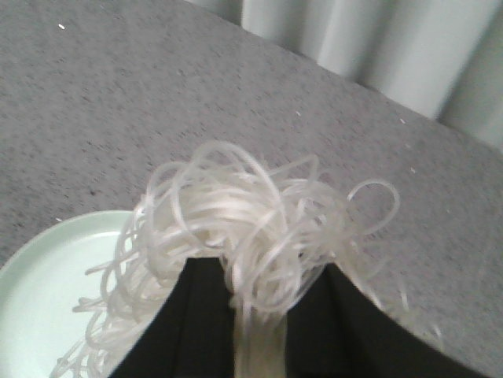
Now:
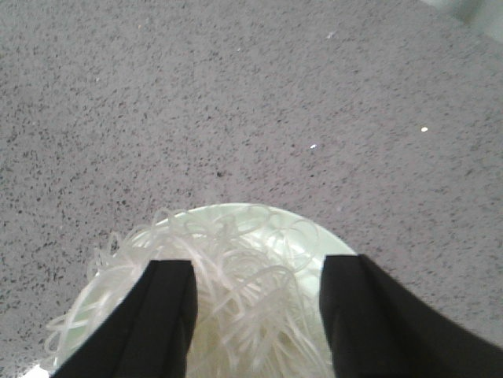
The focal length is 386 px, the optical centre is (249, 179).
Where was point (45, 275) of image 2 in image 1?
out of view
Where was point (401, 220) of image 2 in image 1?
hidden
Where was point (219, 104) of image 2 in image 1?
[93, 138]
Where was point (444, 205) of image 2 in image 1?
hidden
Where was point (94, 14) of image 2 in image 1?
out of view
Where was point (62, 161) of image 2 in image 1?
out of view
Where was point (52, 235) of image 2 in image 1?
out of view
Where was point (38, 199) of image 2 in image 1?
out of view
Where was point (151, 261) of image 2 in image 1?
on the gripper
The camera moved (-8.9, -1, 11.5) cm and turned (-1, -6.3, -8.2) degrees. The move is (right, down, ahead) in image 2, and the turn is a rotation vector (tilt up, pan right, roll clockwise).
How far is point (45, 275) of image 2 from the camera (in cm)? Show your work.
In image 1: out of view, so can't triangulate
Depth by eye ≈ 23.5 cm
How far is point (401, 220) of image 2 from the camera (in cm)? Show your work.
In image 1: hidden, so can't triangulate
Depth by eye ≈ 27.7 cm
